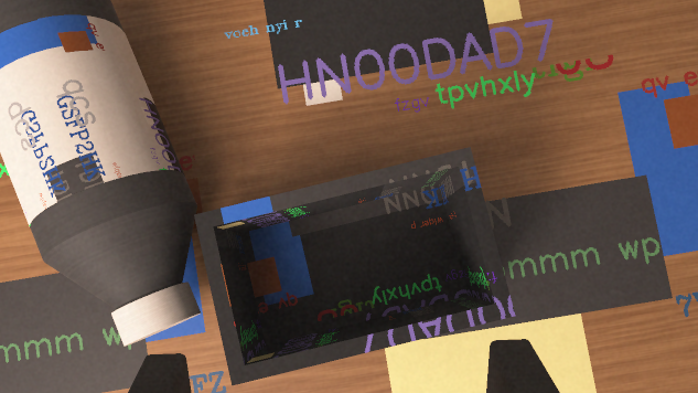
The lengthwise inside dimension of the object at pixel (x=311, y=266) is 88 mm.
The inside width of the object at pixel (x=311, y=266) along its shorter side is 49 mm.
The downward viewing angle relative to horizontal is 83 deg.
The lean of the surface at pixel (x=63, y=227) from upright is 73 deg.
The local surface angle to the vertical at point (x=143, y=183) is 46 deg.
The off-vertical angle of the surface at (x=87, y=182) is 79 deg.
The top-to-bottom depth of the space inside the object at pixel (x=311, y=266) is 46 mm.
